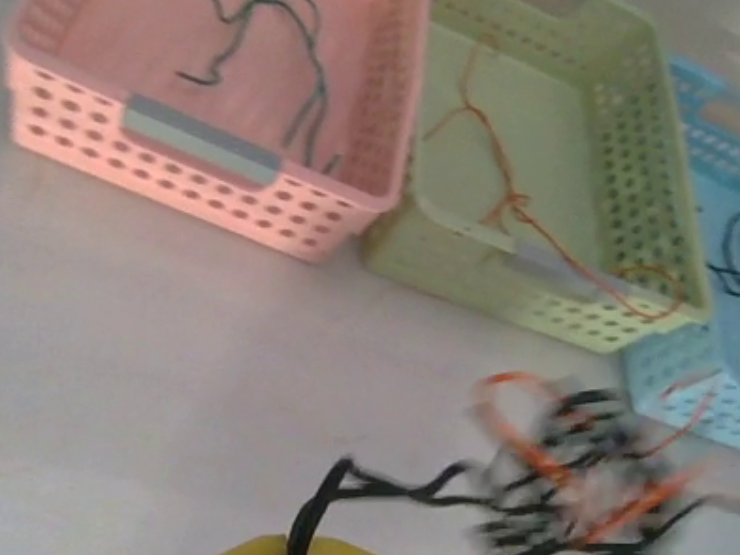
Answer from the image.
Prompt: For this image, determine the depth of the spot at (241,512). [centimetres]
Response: 35.7

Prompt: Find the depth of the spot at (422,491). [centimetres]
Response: 41.2

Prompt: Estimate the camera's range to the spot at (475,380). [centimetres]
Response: 46.8

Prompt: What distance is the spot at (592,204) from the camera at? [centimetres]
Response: 60.3

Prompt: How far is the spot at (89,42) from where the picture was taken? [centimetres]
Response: 44.5

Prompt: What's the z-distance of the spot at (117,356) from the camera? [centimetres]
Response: 36.3

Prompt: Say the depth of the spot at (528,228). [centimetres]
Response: 55.5

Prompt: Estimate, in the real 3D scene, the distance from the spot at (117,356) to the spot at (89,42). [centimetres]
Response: 20.8

